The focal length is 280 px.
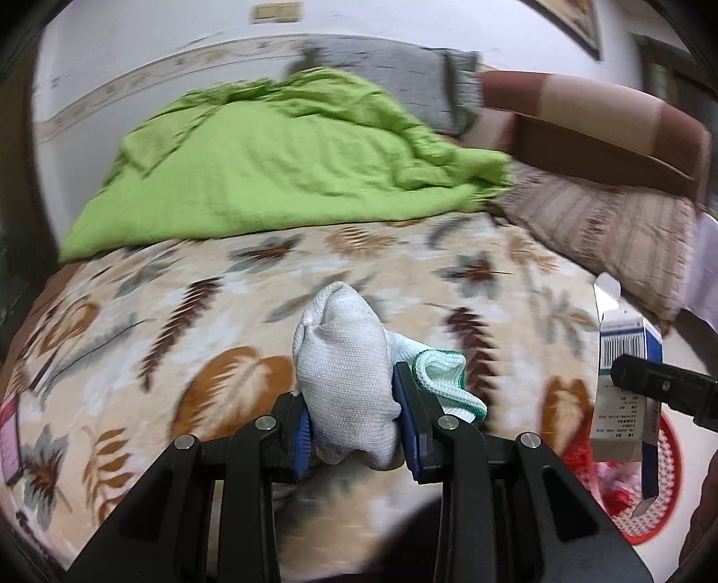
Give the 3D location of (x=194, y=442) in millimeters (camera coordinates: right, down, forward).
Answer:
(-47, 42, 62)

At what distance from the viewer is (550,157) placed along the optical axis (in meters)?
0.669

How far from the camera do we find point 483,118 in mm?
799

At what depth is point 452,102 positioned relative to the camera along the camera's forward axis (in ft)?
2.552

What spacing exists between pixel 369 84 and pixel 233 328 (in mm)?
778

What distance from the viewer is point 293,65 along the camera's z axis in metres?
0.677

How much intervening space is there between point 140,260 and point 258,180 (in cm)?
31.9

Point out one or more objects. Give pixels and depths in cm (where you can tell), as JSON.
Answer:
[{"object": "grey pillow", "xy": [404, 77], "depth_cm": 69.9}, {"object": "striped brown pillow", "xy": [606, 224]}, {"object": "leaf-print bedspread", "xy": [179, 336], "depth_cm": 30.1}, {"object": "phone", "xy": [8, 445]}, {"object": "green quilt", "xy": [269, 170], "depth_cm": 58.1}, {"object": "box", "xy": [618, 416]}]

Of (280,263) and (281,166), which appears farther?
(281,166)

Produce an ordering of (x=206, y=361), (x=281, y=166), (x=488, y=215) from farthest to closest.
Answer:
(x=488, y=215)
(x=281, y=166)
(x=206, y=361)

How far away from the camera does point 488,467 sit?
59 mm

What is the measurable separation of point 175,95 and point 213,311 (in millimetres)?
866

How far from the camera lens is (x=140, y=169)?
468 mm

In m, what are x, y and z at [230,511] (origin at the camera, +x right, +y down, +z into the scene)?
(-0.027, 0.046, 0.041)

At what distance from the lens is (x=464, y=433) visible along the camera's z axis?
0.229 feet

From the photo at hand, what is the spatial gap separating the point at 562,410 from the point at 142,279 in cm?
66.1

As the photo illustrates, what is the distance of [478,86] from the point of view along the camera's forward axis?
2.307ft

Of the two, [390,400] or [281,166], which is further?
[281,166]
